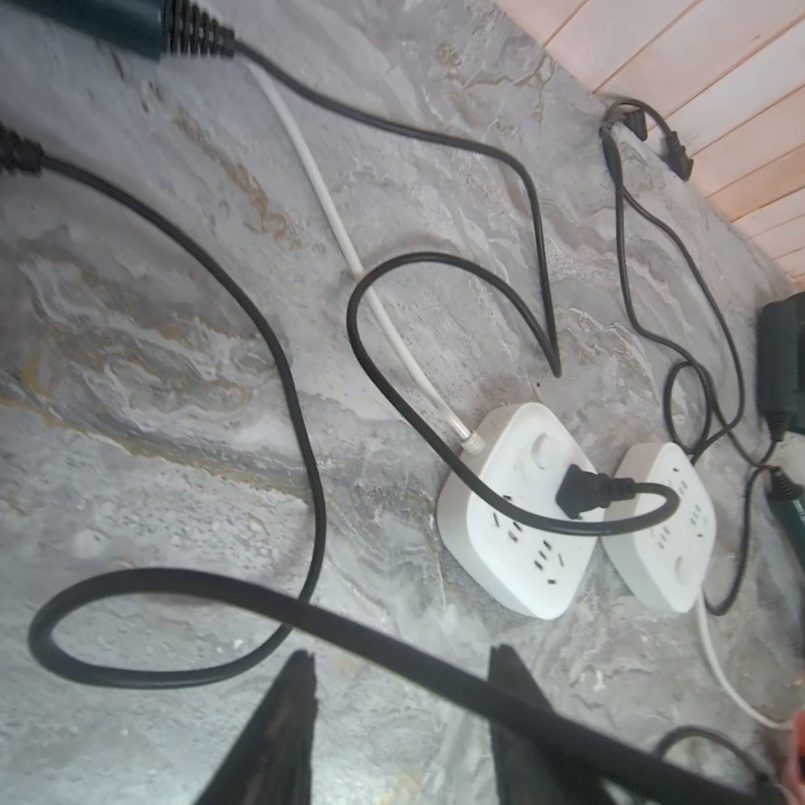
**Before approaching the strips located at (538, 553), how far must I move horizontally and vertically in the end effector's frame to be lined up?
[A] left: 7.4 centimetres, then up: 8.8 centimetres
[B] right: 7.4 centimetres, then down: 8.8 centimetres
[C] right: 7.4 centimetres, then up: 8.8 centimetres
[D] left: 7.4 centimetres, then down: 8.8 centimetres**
B

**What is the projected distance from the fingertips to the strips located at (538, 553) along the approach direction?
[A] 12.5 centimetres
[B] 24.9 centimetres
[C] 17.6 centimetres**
A

